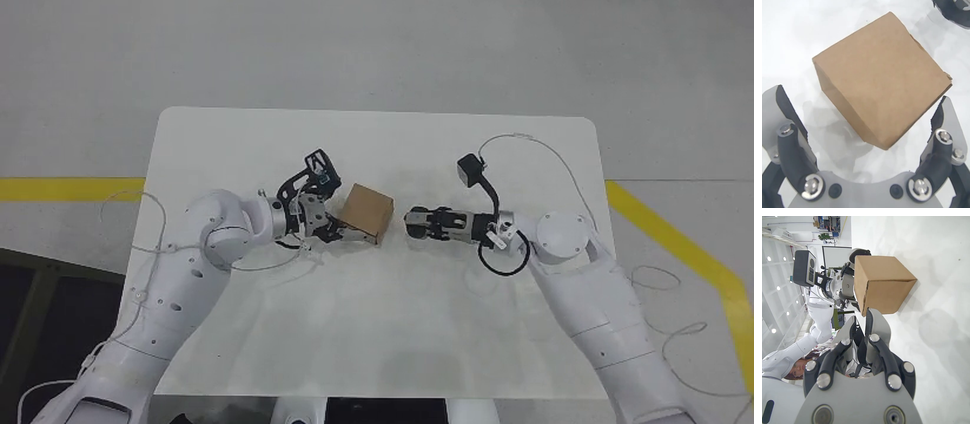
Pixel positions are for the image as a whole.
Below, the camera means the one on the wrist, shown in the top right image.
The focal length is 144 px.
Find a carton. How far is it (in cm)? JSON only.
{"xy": [882, 82], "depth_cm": 10.2}
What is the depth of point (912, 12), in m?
0.237
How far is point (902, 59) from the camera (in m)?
0.112
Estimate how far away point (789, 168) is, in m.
0.063
